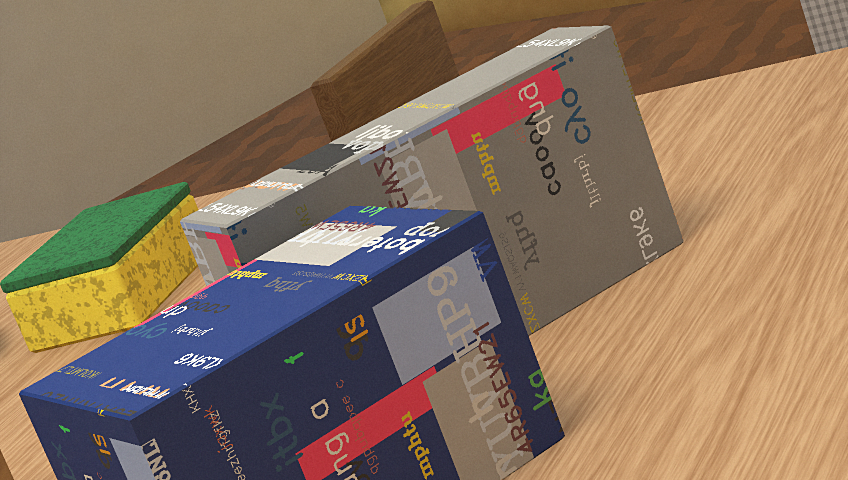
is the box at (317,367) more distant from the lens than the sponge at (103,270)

No.

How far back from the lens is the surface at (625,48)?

~4.22 meters.

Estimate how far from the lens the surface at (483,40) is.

~4.80 meters.

